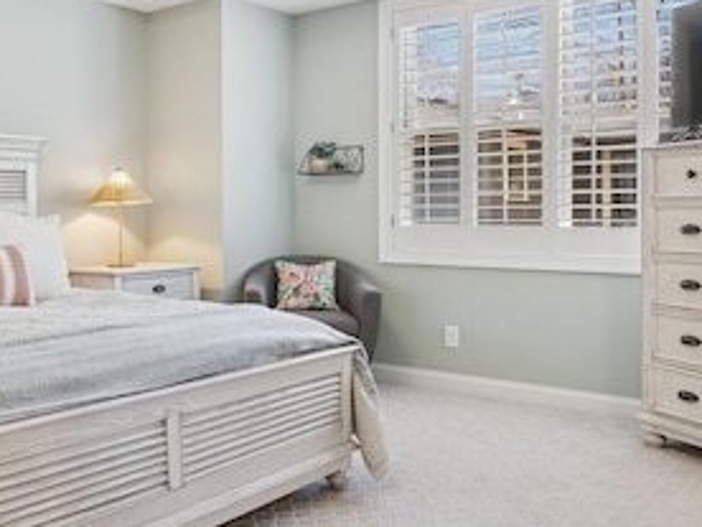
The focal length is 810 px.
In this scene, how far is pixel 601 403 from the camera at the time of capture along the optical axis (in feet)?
15.2

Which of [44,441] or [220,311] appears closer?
[44,441]

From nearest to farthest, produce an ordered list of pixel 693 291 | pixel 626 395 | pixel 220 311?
pixel 220 311, pixel 693 291, pixel 626 395

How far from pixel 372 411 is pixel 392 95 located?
2467 millimetres

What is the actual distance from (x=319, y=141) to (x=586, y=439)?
2405 millimetres

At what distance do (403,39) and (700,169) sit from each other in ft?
6.58

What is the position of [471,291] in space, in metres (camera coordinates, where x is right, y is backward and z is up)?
(0.65, -4.95, -0.15)

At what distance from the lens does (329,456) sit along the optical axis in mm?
3149

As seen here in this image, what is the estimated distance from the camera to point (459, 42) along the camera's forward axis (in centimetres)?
494

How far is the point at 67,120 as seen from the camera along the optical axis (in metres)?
4.61

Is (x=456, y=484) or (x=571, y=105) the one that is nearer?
(x=456, y=484)

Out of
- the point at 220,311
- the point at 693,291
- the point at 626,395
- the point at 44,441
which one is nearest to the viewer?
the point at 44,441

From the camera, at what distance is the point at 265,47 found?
204 inches

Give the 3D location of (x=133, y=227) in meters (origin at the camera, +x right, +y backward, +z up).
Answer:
(-1.41, -5.07, 0.23)

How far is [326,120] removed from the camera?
5.36m

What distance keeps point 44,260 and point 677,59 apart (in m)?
3.01

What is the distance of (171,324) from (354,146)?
2785mm

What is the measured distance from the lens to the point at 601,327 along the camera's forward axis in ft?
15.1

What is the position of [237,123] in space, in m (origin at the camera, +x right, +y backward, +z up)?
(-0.71, -4.96, 0.87)

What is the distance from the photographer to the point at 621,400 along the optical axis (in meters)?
4.58

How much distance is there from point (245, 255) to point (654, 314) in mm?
2256

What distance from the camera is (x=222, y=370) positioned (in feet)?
8.69

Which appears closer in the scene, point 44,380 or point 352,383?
point 44,380
